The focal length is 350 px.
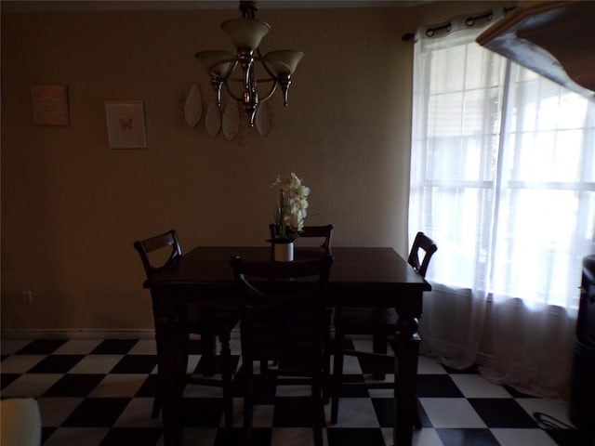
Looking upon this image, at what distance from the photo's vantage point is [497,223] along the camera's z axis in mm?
2156

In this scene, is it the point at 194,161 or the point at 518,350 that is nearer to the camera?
the point at 518,350

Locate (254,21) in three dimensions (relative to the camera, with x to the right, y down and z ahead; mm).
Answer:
(-167, -779, 1364)

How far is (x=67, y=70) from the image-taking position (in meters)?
2.61

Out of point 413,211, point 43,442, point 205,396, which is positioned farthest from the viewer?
point 413,211

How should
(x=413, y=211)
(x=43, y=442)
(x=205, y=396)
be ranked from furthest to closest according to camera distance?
(x=413, y=211) > (x=205, y=396) > (x=43, y=442)

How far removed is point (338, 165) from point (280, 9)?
1177 millimetres

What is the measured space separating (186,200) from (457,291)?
2067mm

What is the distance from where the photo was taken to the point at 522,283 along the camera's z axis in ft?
6.94

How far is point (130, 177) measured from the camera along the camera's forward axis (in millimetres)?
2695

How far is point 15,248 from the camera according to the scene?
9.09 feet

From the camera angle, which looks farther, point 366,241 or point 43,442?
point 366,241

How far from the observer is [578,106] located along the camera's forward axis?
73.1 inches

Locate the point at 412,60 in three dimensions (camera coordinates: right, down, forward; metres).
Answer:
(0.81, -1.15, 2.50)

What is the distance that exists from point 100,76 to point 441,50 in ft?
7.91

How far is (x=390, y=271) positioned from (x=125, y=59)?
2398 mm

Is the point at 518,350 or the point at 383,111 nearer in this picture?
the point at 518,350

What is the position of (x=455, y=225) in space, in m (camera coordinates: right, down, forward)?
(1.04, 0.02, 2.32)

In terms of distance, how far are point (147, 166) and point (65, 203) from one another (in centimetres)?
71

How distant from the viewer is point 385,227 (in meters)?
2.68

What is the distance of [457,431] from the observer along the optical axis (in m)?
1.79

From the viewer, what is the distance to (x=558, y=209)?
1.95 m

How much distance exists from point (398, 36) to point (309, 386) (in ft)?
8.02
